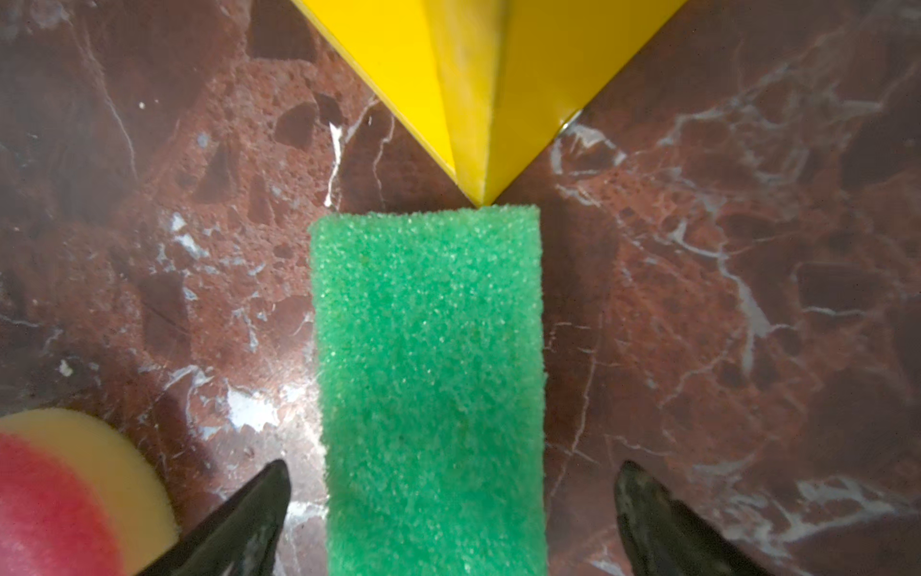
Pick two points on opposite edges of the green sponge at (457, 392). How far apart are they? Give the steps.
Actual span ≈ 6.7 cm
Opposite edges: (319, 397), (544, 390)
Apparent span = √((544 - 319)² + (397 - 390)²) = 225 px
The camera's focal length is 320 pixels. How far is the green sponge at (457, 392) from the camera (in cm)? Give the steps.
Distance = focal length · actual span / apparent span = 320 · 6.7 / 225 = 9.5 cm
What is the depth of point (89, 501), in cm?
10.7
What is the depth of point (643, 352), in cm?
11.0
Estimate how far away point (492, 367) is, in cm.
9.4
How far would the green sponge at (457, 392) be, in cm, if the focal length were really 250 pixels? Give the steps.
Distance = focal length · actual span / apparent span = 250 · 6.7 / 225 = 7.4 cm
